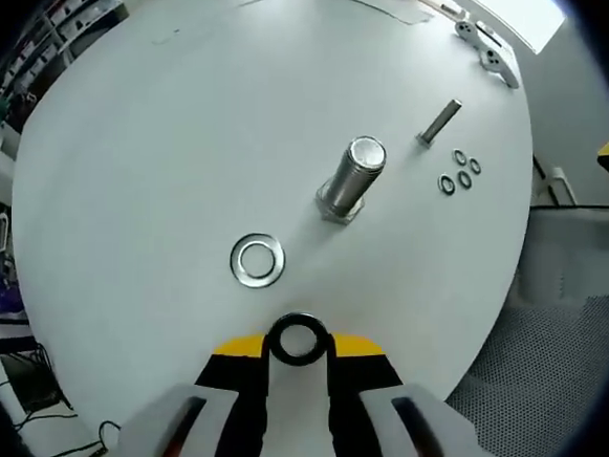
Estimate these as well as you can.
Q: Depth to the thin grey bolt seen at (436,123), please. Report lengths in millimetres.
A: 138 millimetres
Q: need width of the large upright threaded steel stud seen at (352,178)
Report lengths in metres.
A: 0.018 metres
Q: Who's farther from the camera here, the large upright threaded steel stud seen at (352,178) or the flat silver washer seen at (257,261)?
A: the flat silver washer
